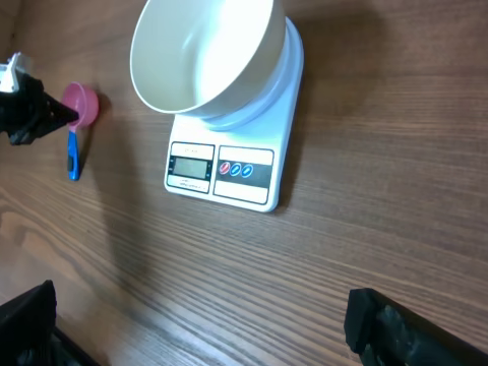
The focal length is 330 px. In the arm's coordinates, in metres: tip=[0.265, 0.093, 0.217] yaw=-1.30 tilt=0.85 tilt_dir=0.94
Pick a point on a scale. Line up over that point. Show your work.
Scale: at (226, 156)
Spot straight below the gripper: (363, 270)
Offset right in the picture ≈ -0.124 m
Offset up in the picture ≈ 0.117 m
Picture right, in the arm's axes = (cos(yaw), sin(yaw)) = (cos(-1.30), sin(-1.30)) = (0.267, -0.964)
Picture up, in the arm's axes = (-sin(yaw), cos(yaw)) = (0.964, 0.267)
Move = offset right * picture right + offset up * picture up = -0.124 * (0.267, -0.964) + 0.117 * (0.964, 0.267) = (0.080, 0.151) m
Goal = tip + move = (0.265, 0.093) + (0.080, 0.151) = (0.345, 0.244) m
Distance to move = sqrt(0.080^2 + 0.151^2) = 0.171 m
Already lined up (within 0.02 m)? 0.171 >= 0.02, so no
